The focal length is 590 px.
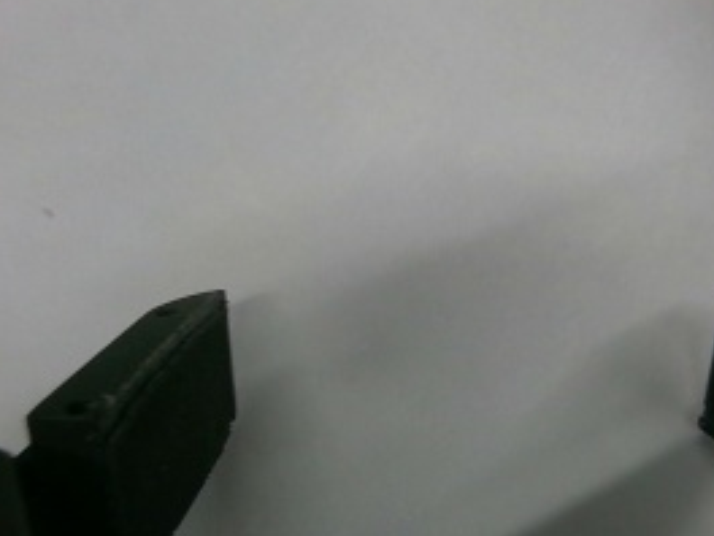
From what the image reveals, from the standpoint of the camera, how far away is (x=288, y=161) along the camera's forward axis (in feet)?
0.516

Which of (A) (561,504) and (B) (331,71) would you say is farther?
(B) (331,71)

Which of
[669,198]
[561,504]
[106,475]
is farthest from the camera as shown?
[669,198]

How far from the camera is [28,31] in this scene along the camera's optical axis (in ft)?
0.598

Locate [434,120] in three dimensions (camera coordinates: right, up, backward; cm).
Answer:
(2.1, 4.0, -16.0)

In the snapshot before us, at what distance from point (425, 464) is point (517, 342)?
1.36 inches

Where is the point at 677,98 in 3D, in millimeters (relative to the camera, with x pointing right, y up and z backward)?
(91, 48, -159)

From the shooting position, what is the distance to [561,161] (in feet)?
0.498

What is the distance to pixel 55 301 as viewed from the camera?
0.473 feet

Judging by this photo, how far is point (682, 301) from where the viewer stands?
134 mm

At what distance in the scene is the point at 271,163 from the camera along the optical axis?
0.157 metres

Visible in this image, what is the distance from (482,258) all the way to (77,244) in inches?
3.89

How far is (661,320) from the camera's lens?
13.2 cm

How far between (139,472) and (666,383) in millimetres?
111

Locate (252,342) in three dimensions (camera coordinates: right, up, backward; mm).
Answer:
(-23, -17, -137)

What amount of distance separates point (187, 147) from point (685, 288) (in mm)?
132

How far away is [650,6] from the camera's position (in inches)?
6.86

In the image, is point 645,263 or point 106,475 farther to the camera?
point 645,263

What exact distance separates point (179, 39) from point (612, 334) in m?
0.145

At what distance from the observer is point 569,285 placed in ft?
0.450

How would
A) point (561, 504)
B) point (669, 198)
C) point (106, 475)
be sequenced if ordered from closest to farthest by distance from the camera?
point (106, 475)
point (561, 504)
point (669, 198)

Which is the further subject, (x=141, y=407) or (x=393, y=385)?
(x=393, y=385)

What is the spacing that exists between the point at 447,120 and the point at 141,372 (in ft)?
0.370
